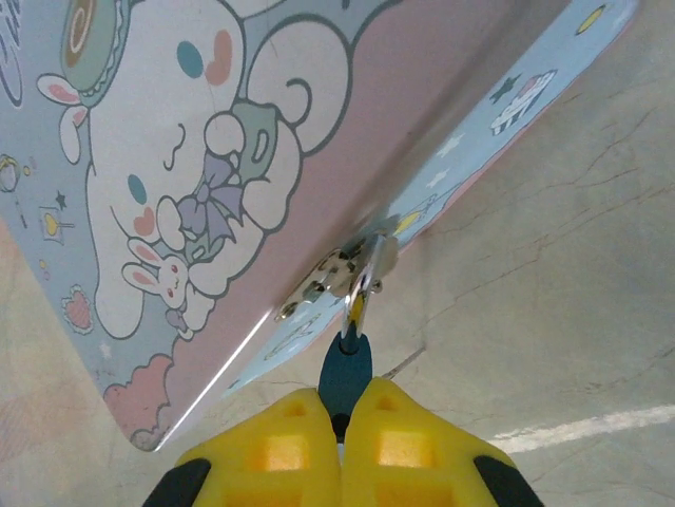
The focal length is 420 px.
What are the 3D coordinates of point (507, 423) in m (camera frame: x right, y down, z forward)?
(0.057, 0.055, 0.134)

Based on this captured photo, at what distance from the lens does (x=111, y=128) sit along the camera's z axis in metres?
0.098

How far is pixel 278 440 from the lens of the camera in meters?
0.072

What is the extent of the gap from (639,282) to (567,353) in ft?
0.091

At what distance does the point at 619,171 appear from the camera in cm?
10.5

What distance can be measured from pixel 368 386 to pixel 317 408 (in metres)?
0.013

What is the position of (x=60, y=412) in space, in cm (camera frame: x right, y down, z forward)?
(-24.9, 14.4, 37.5)

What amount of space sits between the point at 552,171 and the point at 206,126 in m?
0.091

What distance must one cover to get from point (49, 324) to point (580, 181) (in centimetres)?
39.9

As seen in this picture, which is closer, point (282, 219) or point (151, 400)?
point (282, 219)

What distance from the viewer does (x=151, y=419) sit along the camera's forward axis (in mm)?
116

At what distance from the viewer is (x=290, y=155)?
0.236ft

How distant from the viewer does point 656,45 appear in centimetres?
9.6

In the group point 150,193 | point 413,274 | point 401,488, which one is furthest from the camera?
point 413,274

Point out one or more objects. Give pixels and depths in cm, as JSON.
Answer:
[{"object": "tiny padlock", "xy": [344, 370], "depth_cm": 9.4}]

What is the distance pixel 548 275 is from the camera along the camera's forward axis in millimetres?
119

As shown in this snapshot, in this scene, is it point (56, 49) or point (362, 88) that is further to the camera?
point (56, 49)

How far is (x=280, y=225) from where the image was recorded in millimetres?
76
